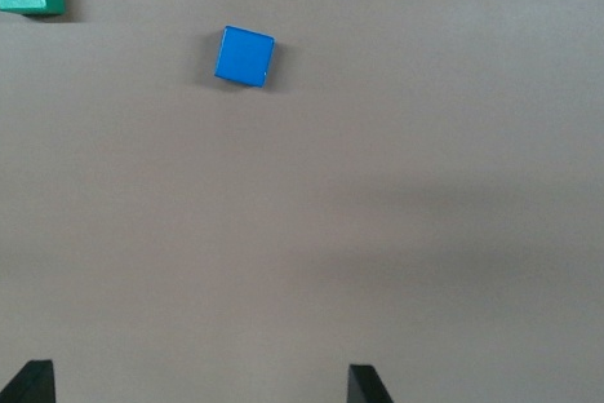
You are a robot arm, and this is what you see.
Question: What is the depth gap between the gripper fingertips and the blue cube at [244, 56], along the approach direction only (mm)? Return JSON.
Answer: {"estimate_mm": 347}

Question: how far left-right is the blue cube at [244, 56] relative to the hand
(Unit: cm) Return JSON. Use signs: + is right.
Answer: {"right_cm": 1.9}

